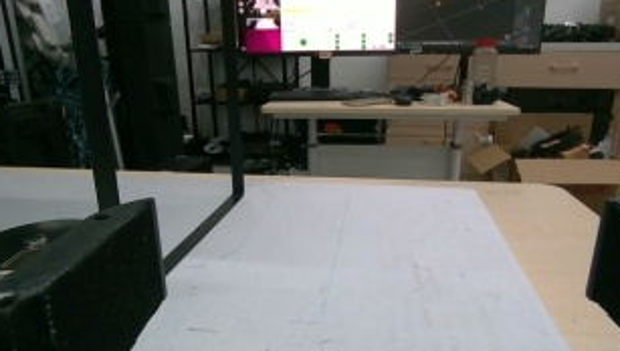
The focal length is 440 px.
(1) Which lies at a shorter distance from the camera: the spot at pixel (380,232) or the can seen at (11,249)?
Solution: can seen at (11,249)
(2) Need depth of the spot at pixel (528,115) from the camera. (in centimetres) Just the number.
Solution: 236.3
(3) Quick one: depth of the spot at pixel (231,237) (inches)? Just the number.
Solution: 13.3
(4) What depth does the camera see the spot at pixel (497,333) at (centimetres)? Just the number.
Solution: 21.4
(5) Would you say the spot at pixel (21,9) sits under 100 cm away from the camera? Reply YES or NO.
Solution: NO
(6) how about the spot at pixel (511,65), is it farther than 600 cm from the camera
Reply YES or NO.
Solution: NO
